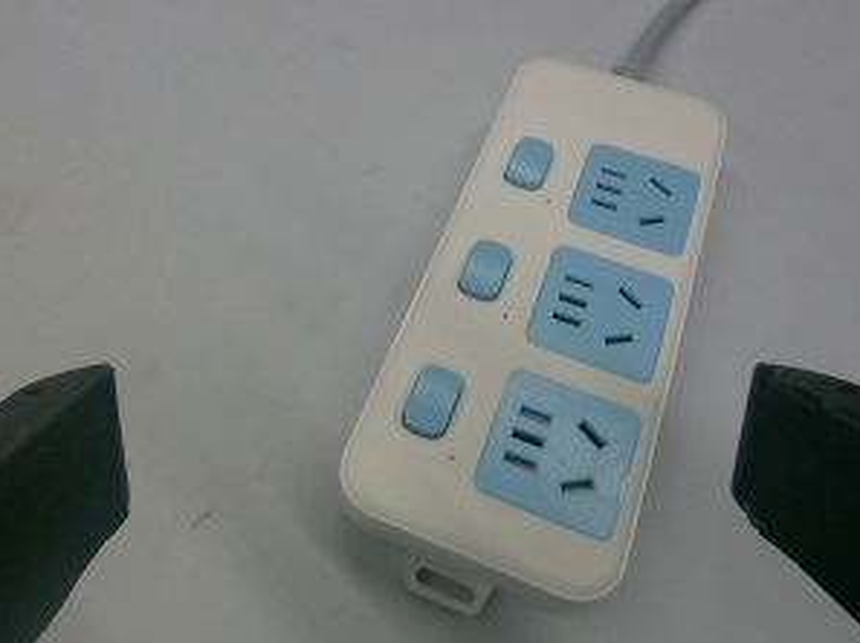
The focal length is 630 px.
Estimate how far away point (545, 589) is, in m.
0.140
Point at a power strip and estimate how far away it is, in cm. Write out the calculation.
Pixel: (493, 470)
Edge pixels: (409, 311), (670, 376)
Apparent size = sqrt((670 - 409)^2 + (376 - 311)^2) = 269 px
True size: about 6.9 cm
Distance = focal length * true size / apparent size = 630 * 6.9 / 269 = 16.2 cm
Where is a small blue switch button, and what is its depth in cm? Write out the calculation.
Pixel: (435, 395)
Edge pixels: (420, 432), (446, 367)
Apparent size = sqrt((446 - 420)^2 + (432 - 367)^2) = 70 px
True size: about 1.8 cm
Distance = focal length * true size / apparent size = 630 * 1.8 / 70 = 16.2 cm
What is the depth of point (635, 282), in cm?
17.3
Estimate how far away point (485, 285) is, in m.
0.171
